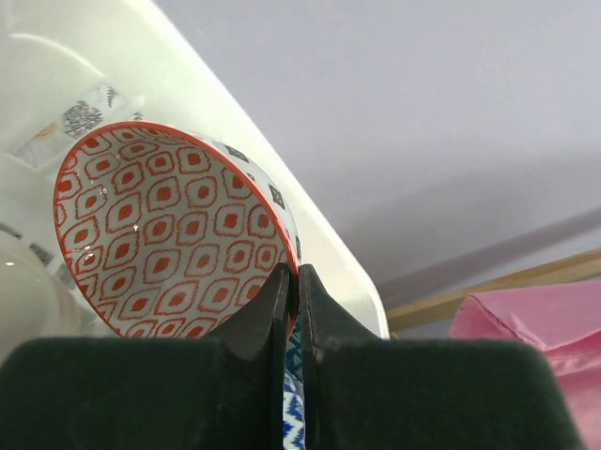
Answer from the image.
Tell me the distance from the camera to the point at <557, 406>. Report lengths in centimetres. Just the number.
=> 3.1
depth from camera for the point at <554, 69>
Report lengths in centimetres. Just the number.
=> 38.4
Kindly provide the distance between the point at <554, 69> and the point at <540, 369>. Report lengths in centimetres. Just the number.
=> 46.7
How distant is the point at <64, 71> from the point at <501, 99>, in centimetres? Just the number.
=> 41.7
